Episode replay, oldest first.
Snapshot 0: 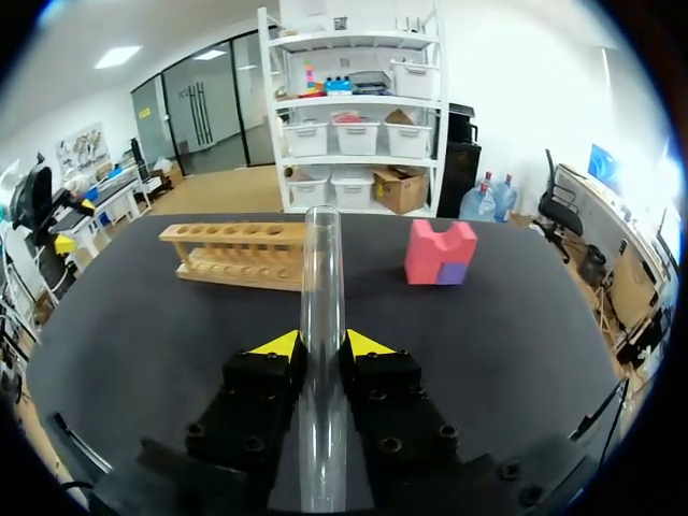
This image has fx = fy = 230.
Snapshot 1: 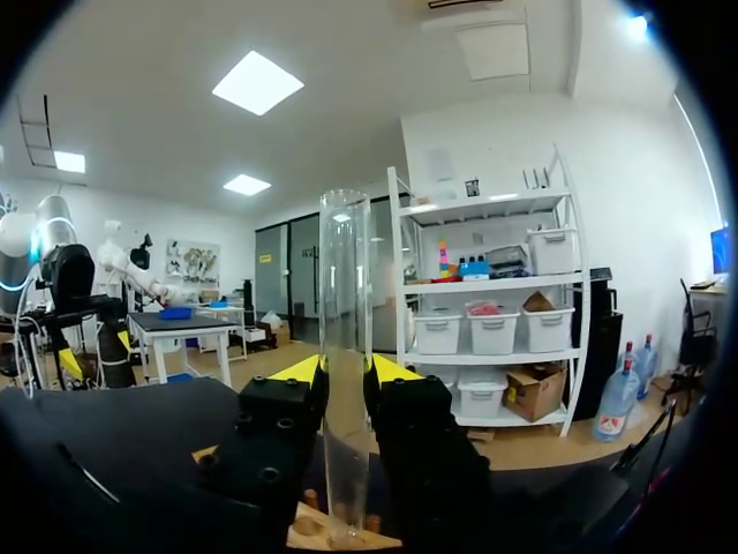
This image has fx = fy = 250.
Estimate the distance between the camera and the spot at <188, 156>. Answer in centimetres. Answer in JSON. {"value_cm": 248.6}
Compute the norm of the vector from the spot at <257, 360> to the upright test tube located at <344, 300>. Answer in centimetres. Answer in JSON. {"value_cm": 343.4}
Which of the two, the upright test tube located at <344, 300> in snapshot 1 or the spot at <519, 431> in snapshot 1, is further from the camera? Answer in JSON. {"value": "spot at <519, 431> in snapshot 1"}
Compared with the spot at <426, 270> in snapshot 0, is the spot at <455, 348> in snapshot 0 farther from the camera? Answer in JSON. {"value": false}
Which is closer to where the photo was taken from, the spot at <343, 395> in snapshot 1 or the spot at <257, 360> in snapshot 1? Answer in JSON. {"value": "spot at <343, 395> in snapshot 1"}
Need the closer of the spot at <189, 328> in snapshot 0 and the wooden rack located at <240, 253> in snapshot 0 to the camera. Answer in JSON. {"value": "spot at <189, 328> in snapshot 0"}
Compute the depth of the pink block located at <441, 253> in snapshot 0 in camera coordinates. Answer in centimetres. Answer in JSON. {"value_cm": 25.5}
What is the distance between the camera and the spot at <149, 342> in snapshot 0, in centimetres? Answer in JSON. {"value_cm": 22.3}
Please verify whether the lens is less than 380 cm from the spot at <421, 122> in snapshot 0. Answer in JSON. {"value": true}
